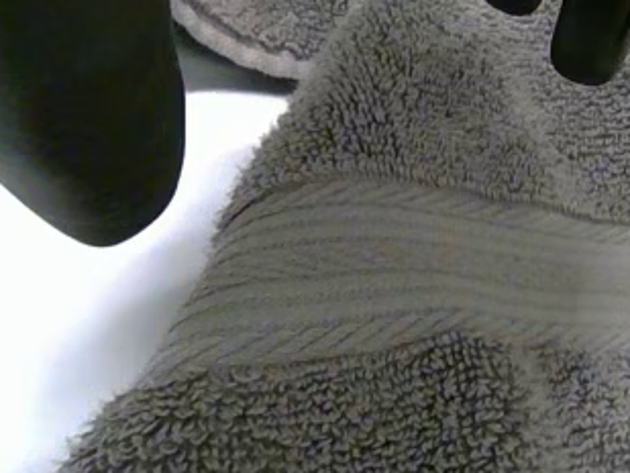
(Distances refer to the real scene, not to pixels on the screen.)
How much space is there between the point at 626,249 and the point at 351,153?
0.076 metres

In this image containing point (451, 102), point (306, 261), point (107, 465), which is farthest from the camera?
point (451, 102)

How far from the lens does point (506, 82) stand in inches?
7.90

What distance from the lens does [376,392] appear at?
14.3 centimetres

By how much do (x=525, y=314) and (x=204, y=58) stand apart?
106 millimetres

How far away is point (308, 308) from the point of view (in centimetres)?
14.8

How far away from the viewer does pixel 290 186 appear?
0.164 metres

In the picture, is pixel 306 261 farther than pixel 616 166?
No

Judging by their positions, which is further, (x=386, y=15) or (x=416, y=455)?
(x=386, y=15)

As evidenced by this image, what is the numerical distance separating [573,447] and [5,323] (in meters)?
0.108

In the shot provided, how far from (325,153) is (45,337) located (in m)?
0.064

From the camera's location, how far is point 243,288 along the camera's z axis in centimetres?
14.5

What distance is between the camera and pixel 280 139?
171 mm

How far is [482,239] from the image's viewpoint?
0.177 meters

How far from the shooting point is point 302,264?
6.07 inches

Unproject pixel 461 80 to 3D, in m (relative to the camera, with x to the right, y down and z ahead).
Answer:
(0.036, -0.039, 0.195)

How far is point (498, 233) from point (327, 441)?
0.070 metres

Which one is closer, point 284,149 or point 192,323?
point 192,323

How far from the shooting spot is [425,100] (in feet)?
0.615

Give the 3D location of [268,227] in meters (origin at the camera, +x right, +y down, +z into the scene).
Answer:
(-0.009, -0.002, 0.156)

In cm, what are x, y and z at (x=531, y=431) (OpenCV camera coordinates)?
(4.1, 3.7, 15.1)

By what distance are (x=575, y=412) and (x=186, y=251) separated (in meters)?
0.086

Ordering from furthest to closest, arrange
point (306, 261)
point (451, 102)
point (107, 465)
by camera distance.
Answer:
point (451, 102) → point (306, 261) → point (107, 465)
